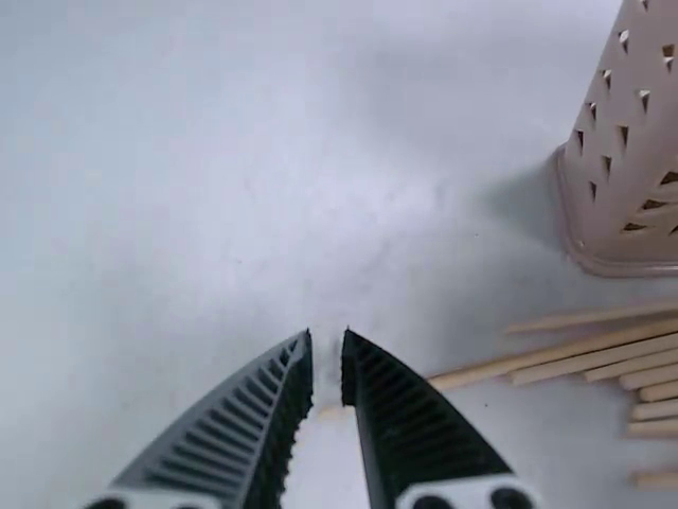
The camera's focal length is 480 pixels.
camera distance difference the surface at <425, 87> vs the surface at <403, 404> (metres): 0.158
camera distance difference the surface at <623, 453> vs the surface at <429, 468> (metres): 0.086
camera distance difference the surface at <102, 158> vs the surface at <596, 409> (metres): 0.087
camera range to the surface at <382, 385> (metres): 0.110
